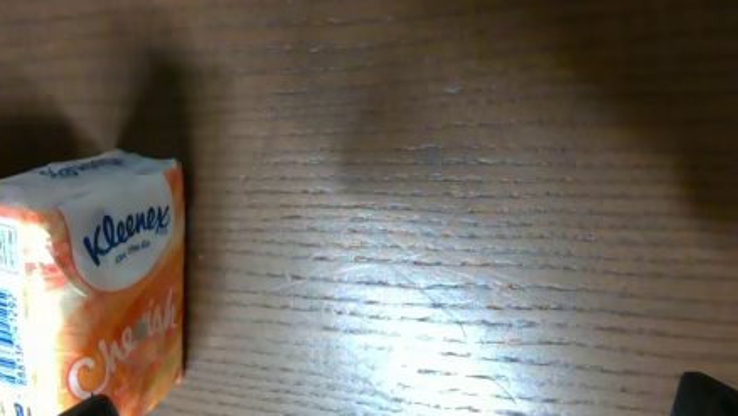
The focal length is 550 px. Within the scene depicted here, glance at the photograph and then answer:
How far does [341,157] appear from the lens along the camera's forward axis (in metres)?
0.14

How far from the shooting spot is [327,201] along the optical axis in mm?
149

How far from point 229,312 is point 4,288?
0.06 meters

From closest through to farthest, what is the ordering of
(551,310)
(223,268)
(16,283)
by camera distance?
1. (16,283)
2. (551,310)
3. (223,268)

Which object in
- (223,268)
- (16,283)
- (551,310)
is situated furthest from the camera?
(223,268)

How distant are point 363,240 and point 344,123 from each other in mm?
31

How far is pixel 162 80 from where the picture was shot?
0.502 ft

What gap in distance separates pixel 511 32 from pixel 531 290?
63mm

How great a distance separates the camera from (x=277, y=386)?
169 millimetres

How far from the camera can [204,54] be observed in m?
0.15

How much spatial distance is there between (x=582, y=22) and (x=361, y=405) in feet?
0.39

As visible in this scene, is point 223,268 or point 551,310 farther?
point 223,268

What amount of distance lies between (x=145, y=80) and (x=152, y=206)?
3.7 centimetres

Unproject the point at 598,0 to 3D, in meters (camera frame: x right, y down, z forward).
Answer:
(0.050, -0.045, 0.120)

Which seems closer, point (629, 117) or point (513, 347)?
point (629, 117)

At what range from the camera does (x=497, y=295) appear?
0.14 metres

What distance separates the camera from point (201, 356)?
174 mm

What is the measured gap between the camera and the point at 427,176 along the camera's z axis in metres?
0.14

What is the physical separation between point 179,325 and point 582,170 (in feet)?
0.40

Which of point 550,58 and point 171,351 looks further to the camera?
point 171,351

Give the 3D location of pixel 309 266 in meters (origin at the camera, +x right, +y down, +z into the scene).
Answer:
(-0.017, 0.017, 0.155)

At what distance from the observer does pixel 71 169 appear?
0.14m

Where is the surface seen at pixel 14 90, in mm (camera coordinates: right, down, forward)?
(-106, -35, 167)
